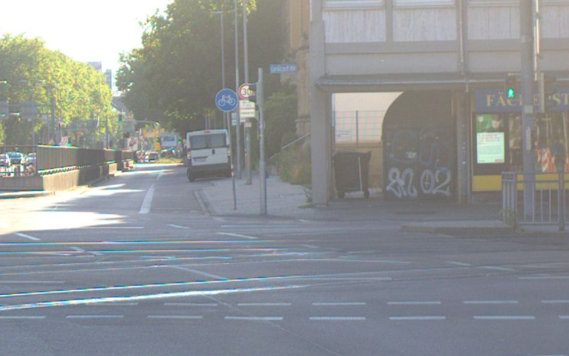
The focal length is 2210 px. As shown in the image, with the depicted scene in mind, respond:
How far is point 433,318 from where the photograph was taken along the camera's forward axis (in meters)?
18.9

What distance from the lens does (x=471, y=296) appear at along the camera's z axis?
21.1m

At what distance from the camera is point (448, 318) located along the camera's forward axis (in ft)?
62.1

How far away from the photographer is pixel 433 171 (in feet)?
192

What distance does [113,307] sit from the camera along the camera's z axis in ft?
66.7

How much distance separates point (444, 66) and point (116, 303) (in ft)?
116

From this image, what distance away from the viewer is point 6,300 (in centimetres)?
2139

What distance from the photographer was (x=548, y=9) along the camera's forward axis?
50457mm

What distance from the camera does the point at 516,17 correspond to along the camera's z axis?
181 feet

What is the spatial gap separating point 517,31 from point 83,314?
36.8 m

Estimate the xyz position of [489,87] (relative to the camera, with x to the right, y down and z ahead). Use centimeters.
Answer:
(493, -216, 5362)

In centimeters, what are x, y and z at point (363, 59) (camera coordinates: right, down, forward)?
(197, -294, 5545)

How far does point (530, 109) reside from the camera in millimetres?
53620

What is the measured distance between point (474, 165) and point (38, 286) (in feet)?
121

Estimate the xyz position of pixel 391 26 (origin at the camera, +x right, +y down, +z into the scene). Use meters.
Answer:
(2.67, -3.78, 55.37)
